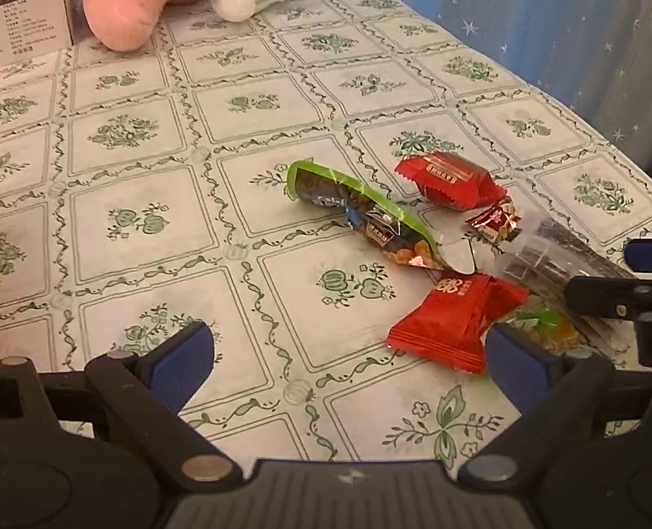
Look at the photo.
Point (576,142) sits 35.2 centimetres from the camera.
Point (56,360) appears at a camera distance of 20.9 centimetres.
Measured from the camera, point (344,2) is 50.3 centimetres away.
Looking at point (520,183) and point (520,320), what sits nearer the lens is point (520,320).
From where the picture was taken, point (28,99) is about 34.8 centimetres away.
